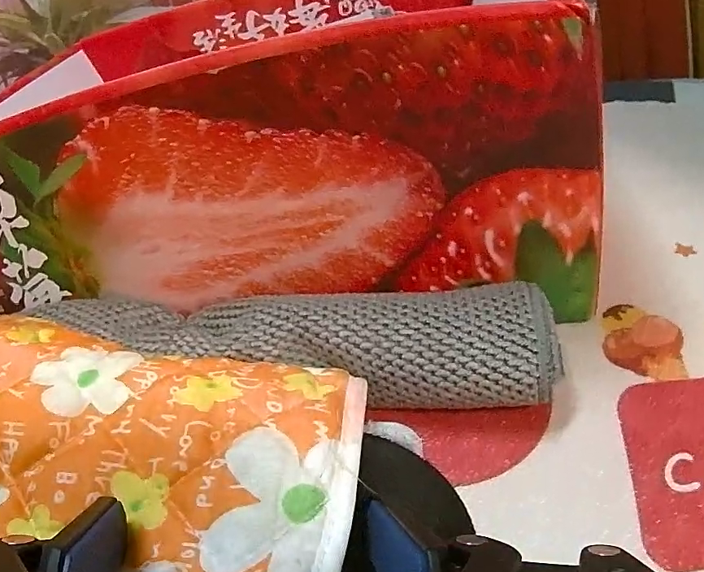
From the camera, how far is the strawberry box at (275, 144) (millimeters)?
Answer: 216 mm
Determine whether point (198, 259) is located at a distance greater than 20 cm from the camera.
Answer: yes
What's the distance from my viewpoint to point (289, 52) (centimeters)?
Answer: 19.5 cm
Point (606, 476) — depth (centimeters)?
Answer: 18.7 cm
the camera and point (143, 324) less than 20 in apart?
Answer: yes
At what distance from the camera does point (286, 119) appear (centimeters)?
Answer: 21.0 cm
